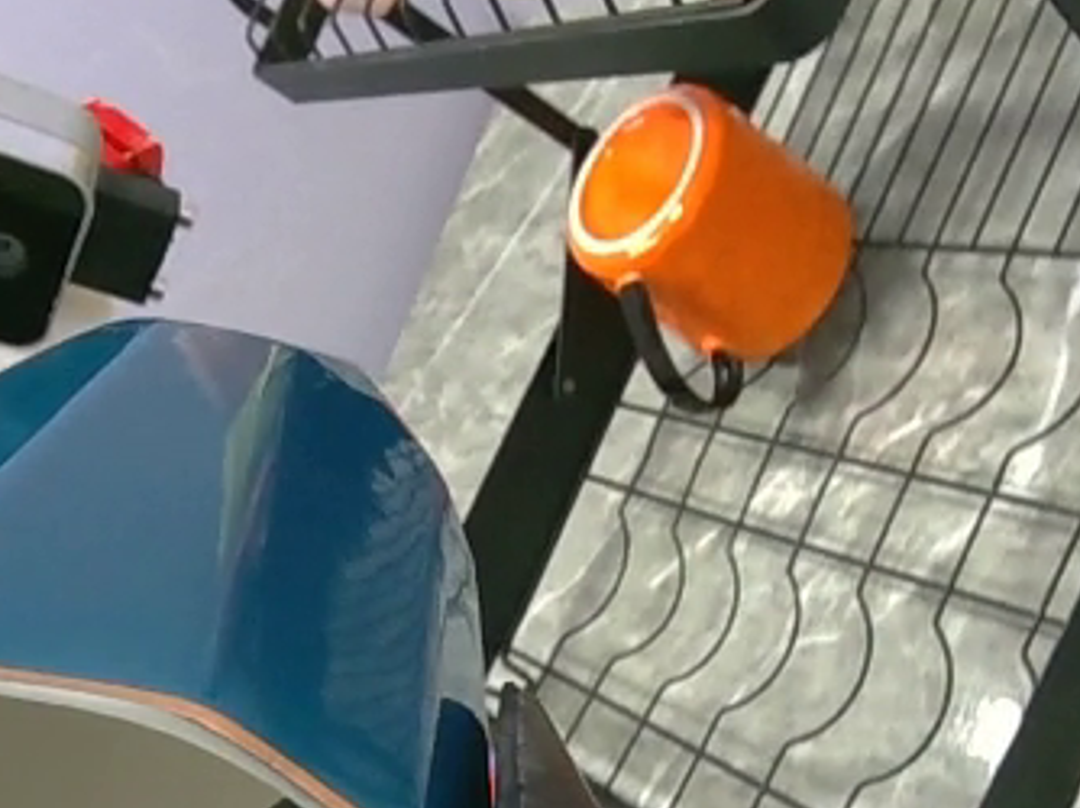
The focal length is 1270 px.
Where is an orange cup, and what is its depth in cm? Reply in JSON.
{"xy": [722, 244], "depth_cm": 49.0}
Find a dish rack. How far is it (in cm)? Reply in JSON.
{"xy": [932, 528], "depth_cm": 47.6}
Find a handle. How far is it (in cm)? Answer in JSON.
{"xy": [638, 308], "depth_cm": 50.0}
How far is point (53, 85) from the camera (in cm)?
69.7
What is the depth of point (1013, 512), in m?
0.45
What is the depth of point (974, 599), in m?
0.45
